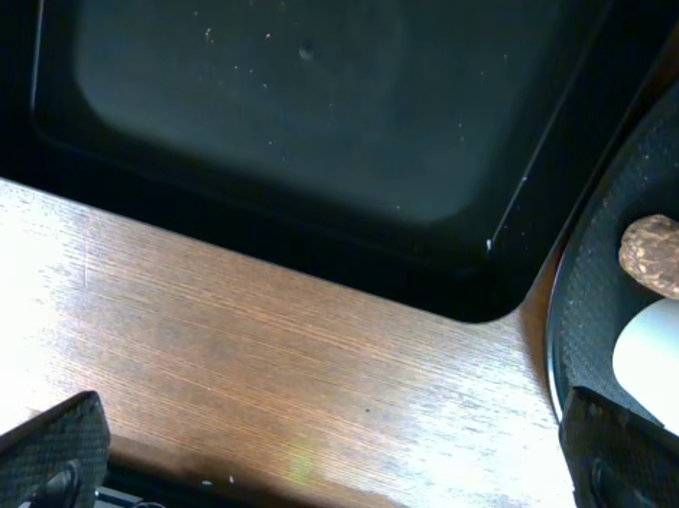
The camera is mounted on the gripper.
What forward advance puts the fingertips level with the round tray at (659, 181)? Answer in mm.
160 millimeters
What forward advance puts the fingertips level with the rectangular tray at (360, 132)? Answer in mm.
165 millimeters
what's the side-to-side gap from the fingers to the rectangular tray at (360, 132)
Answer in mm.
right by 12 millimeters
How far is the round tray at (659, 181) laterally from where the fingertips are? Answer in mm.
right by 166 millimeters
